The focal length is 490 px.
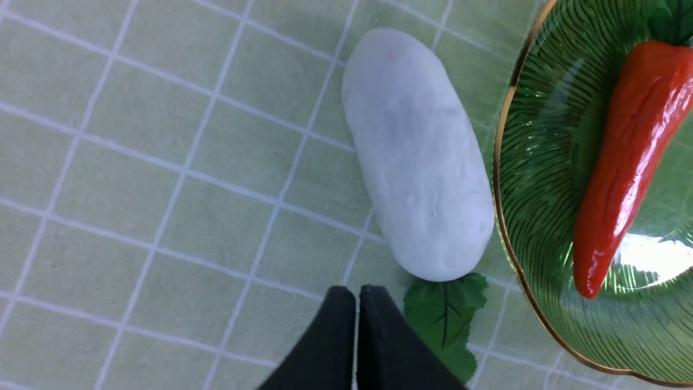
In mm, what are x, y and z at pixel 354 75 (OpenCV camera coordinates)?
(3, -58, 227)

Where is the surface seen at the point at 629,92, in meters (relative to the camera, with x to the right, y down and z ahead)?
(0.152, -0.058, 0.265)

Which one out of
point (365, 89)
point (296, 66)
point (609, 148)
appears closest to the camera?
point (365, 89)

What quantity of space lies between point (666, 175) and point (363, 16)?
8.44 inches

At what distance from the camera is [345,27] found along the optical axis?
0.827 ft

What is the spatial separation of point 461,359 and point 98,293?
190mm

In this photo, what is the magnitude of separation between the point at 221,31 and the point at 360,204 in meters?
0.110

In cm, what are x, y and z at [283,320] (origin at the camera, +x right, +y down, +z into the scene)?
(-3.4, 6.2, 25.4)

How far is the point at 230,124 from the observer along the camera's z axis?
0.241 m

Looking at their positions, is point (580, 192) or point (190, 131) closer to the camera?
point (190, 131)

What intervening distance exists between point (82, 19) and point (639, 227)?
0.327 meters

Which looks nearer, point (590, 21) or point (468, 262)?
point (468, 262)

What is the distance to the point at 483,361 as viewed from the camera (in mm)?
285

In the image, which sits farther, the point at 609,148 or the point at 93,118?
the point at 609,148

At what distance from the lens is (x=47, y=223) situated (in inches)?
8.81

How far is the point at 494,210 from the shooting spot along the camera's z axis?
9.31 inches

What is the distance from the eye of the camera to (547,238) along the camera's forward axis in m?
0.286

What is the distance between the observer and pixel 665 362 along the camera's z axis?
0.284 meters

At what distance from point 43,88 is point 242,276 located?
125 millimetres

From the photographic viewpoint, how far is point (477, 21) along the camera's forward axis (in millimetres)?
270

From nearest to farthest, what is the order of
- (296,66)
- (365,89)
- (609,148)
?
(365,89) < (296,66) < (609,148)

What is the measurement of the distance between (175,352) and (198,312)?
0.022m

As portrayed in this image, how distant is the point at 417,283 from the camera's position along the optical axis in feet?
0.875
